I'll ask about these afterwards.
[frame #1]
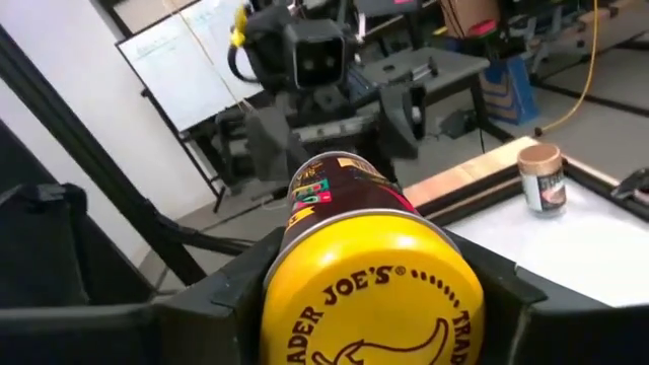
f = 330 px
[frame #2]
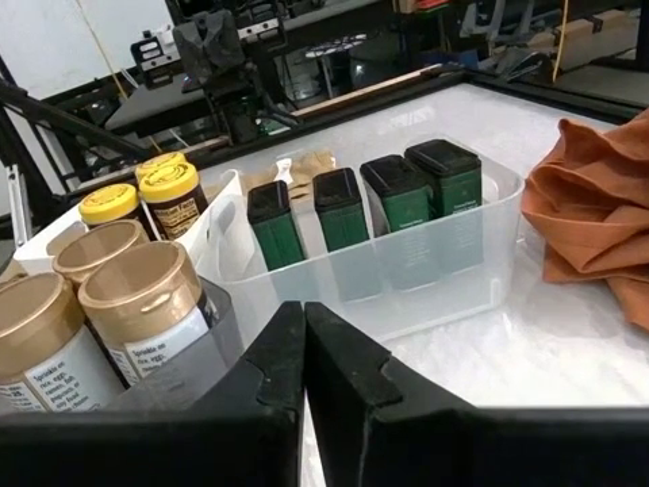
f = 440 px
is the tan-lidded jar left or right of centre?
left
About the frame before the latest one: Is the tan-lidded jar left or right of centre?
right
